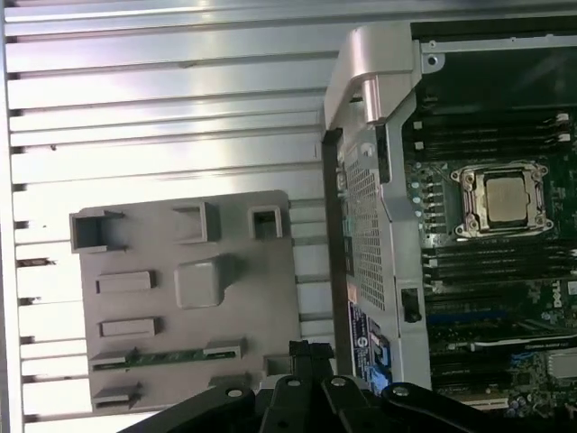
measured depth of pixel x=486, y=48 - 0.216 m
lens-to-ram near x=167, y=358 distance - 0.356 m
sensor-to-pixel x=565, y=315 distance - 0.361 m
